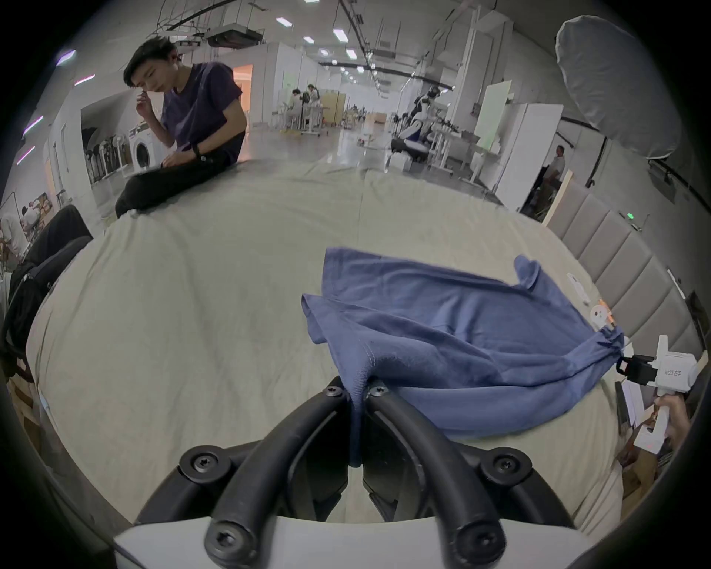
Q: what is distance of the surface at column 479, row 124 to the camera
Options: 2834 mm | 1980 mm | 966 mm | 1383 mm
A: 2834 mm
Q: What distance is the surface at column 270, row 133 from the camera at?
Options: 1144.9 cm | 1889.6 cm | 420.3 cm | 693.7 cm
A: 420.3 cm
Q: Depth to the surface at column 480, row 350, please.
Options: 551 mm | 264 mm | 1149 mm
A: 264 mm
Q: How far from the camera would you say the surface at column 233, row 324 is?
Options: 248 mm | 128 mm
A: 248 mm
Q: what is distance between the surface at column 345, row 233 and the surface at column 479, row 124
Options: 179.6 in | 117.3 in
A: 179.6 in
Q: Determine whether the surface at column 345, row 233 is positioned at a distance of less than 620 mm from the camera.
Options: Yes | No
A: Yes
